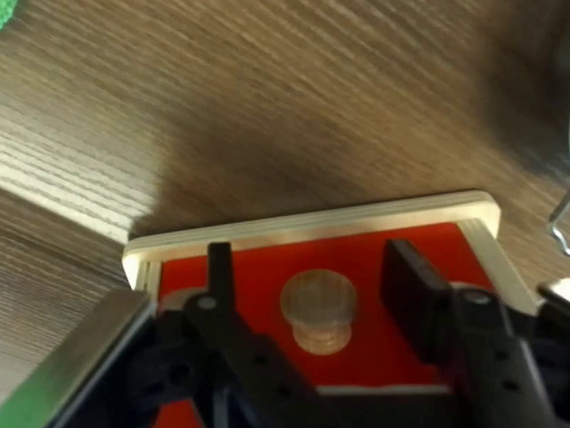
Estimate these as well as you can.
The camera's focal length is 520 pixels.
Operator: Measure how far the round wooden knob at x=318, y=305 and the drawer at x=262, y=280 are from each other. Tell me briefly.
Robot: Around 2.6 cm.
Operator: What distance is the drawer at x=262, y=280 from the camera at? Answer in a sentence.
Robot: I'd estimate 19.3 cm.
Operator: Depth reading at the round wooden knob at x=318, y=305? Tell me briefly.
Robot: Roughly 17.7 cm from the viewpoint.
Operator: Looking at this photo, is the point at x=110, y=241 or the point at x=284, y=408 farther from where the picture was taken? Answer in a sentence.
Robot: The point at x=110, y=241 is the more distant one.
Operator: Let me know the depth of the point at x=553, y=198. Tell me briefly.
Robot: Estimated at 21.7 cm.
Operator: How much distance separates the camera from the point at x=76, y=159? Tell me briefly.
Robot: Depth: 19.2 cm.
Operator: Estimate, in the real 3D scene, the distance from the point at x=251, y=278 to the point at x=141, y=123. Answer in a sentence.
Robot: They're about 7.0 cm apart.
